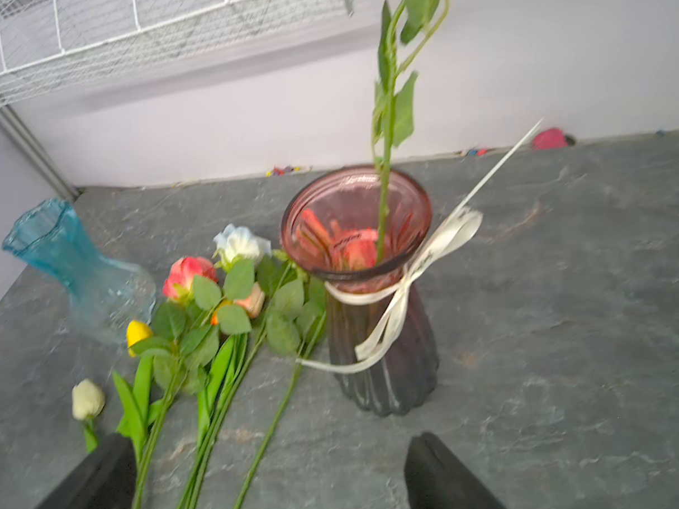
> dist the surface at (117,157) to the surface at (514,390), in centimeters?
75.3 cm
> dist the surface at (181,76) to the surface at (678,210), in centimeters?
65.3 cm
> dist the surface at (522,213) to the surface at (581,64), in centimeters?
17.4 cm
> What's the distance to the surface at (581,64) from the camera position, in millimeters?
505 mm
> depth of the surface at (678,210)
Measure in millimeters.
480 mm
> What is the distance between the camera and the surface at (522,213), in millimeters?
516 mm
